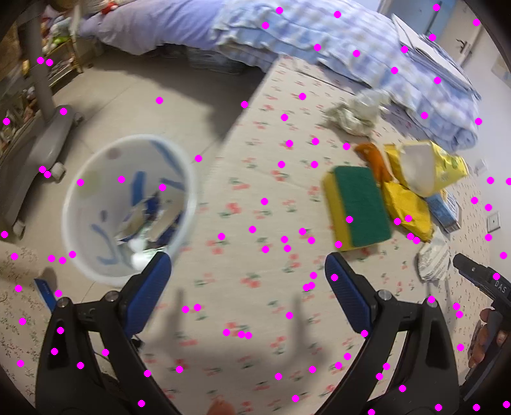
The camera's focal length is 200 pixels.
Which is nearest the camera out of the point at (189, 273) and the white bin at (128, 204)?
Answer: The point at (189, 273).
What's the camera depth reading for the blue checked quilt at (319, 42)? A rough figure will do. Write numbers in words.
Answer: Twenty-seven centimetres.
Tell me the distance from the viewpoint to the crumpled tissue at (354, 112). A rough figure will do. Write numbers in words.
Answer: Twenty-two centimetres.
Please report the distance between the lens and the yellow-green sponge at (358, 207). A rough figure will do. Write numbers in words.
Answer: Seventeen centimetres.
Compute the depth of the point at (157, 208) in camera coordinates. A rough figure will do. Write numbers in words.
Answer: Thirty-one centimetres.
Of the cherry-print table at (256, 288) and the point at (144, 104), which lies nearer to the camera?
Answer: The cherry-print table at (256, 288).
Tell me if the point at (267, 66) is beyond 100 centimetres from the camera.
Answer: No.
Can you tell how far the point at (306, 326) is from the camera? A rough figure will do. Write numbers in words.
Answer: Fifteen centimetres.
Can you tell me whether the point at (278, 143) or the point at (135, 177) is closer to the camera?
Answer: The point at (278, 143).
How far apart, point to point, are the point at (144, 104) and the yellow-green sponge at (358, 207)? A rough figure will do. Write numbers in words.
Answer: Eighty-two centimetres.
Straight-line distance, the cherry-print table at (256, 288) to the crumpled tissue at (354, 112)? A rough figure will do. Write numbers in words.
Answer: Twenty-five centimetres.
